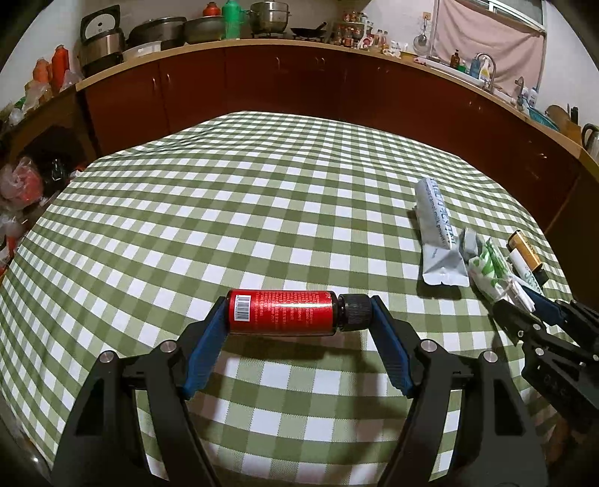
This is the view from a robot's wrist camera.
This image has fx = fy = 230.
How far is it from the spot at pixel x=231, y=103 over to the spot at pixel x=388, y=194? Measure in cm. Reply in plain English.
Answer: ~113.1 centimeters
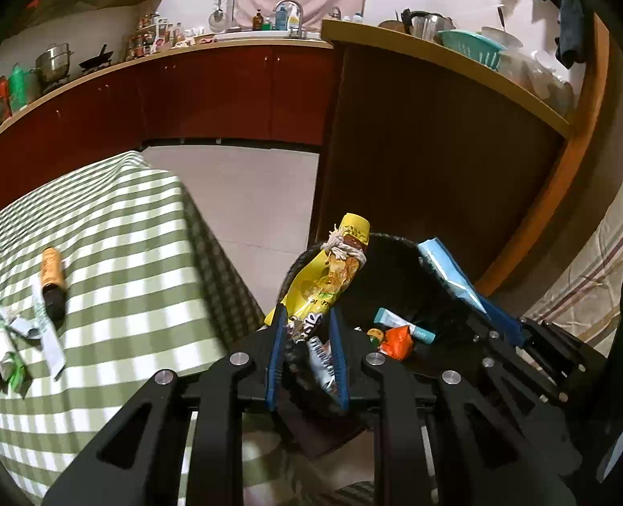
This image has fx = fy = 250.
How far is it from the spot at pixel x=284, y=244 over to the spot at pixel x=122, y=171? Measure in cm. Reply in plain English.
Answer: ~79.6 centimeters
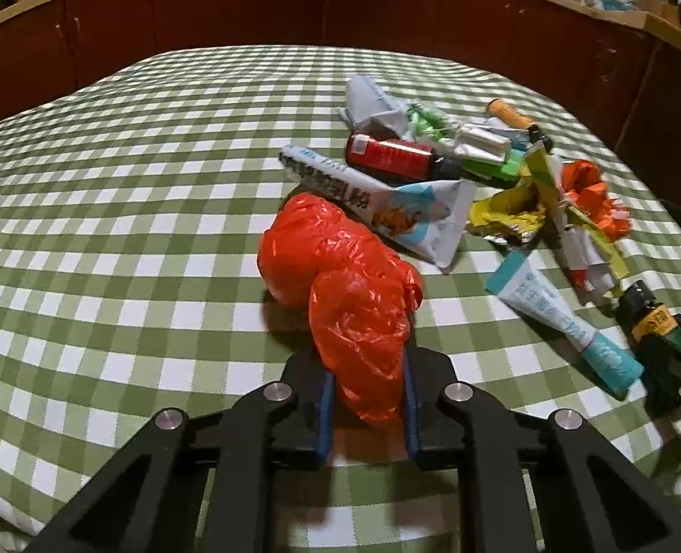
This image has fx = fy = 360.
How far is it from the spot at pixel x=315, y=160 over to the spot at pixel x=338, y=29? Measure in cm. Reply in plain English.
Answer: ~195.0 centimeters
